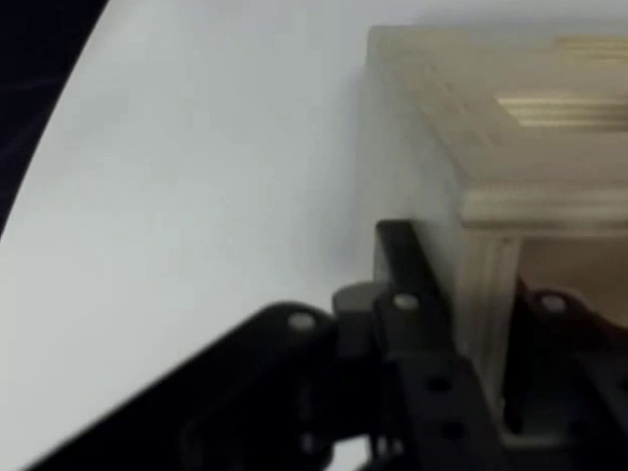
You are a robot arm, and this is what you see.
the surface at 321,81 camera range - 11.7 inches
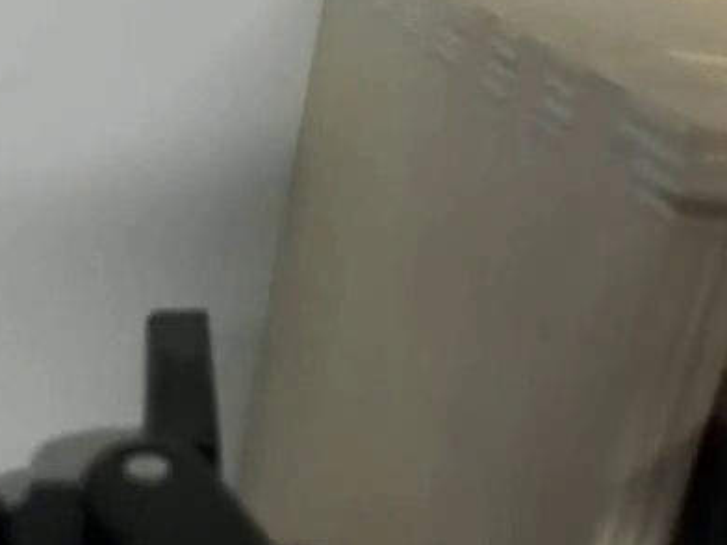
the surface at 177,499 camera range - 4.7 inches
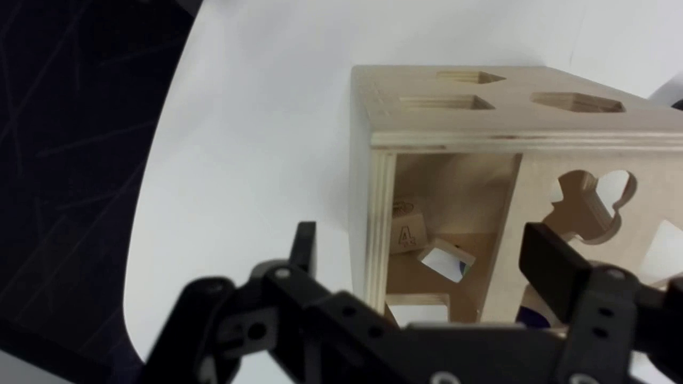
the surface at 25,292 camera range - 59.9 inches
